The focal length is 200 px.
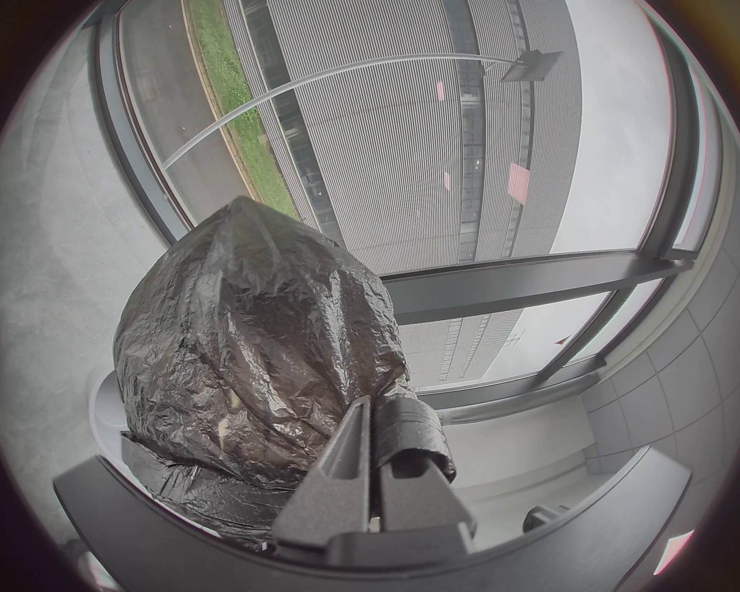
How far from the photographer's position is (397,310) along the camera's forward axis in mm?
586
